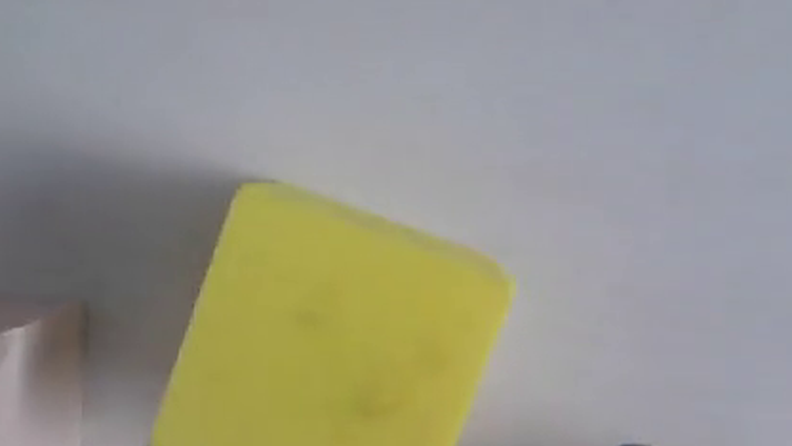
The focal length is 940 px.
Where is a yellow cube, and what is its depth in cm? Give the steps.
Location: (341, 336)
Endpoints: (194, 309), (465, 411)
Size in pixels = √((465 − 194)² + (411 − 309)²) = 290 px
Physical size ≈ 5.9 cm
Depth = focal length × physical size / size in pixels = 940 × 5.9 / 290 = 19.1 cm
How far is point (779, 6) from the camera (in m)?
0.24
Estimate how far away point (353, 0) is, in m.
0.24
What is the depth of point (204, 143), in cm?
25.0
